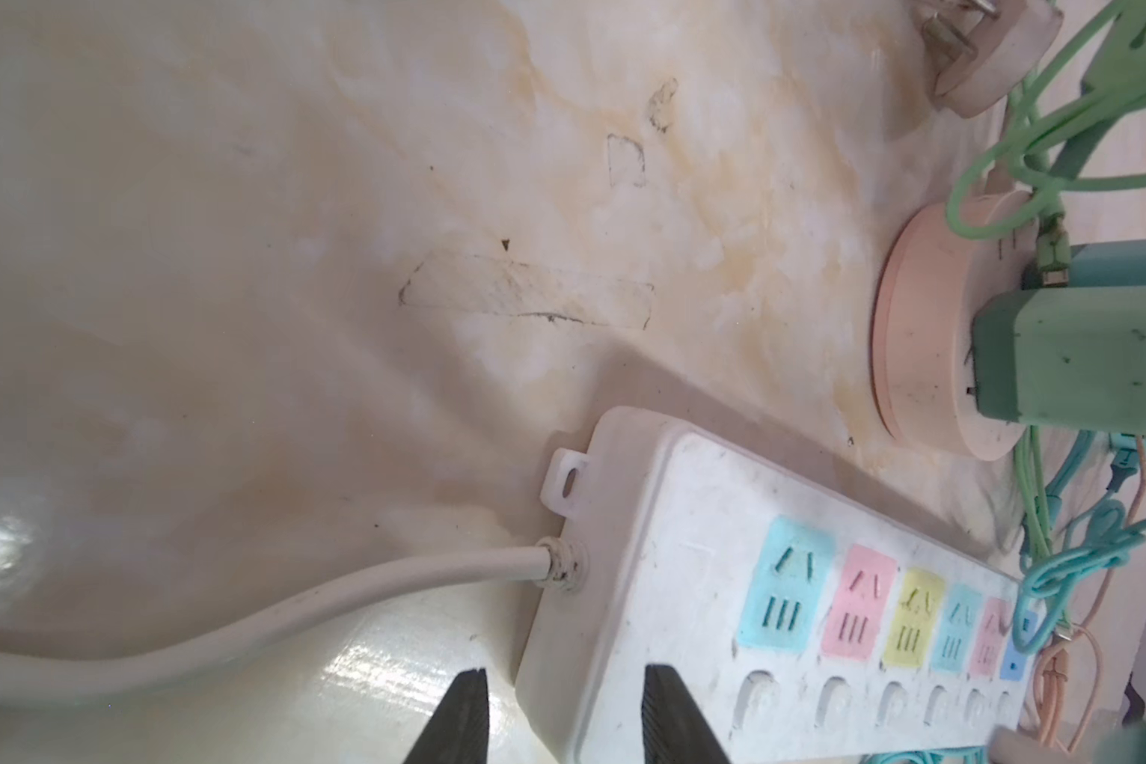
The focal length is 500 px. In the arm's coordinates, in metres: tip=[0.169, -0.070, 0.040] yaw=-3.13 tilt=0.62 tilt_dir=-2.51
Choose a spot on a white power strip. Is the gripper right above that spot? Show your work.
White power strip: at (830, 630)
Going straight down, the gripper lands at: (483, 615)
Gap right in the picture ~ 0.103 m
Gap up in the picture ~ -0.019 m
Picture right, in the arm's axes = (cos(yaw), sin(yaw)) = (cos(-3.13), sin(-3.13)) = (-1.000, -0.012)
Picture up, in the arm's axes = (-sin(yaw), cos(yaw)) = (0.012, -1.000)
Move = gap right * picture right + gap up * picture up = 0.103 * (-1.000, -0.012) + (-0.019) * (0.012, -1.000) = (-0.103, 0.018) m
Target = tip + move = (0.169, -0.070) + (-0.103, 0.018) = (0.066, -0.052) m
Length of the move = sqrt((-0.103)**2 + 0.018**2) = 0.105 m
Lined up (within 0.02 m)? 0.105 >= 0.02, so no
